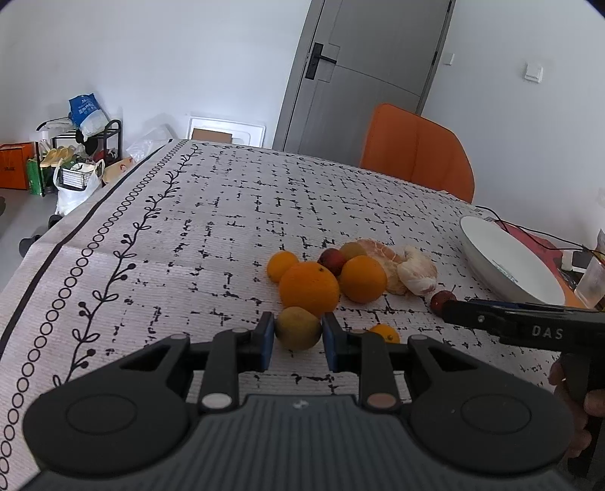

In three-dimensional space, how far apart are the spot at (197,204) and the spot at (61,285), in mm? 163 mm
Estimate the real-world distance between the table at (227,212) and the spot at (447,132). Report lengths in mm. 895 mm
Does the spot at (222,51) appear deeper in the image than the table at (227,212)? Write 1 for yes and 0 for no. 1
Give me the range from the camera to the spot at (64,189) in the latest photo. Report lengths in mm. 1115 mm
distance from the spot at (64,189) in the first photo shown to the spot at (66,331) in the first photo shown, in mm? 1574 mm
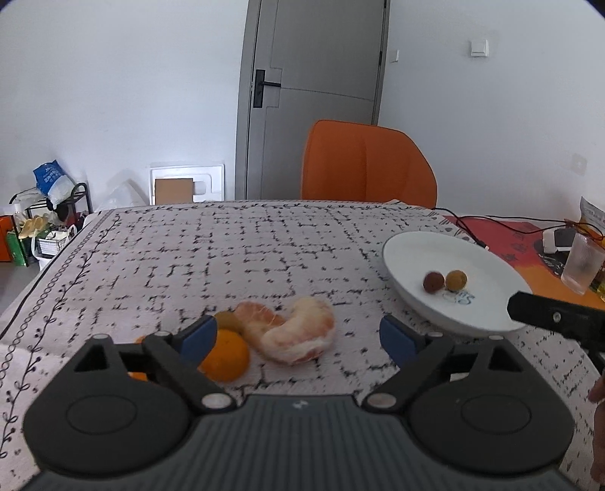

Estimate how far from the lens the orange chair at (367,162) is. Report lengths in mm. 824 mm
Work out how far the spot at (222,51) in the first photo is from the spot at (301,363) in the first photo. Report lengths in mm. 1688 mm
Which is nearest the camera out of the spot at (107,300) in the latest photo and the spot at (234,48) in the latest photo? the spot at (107,300) in the latest photo
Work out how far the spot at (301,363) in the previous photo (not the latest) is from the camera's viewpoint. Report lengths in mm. 162 mm
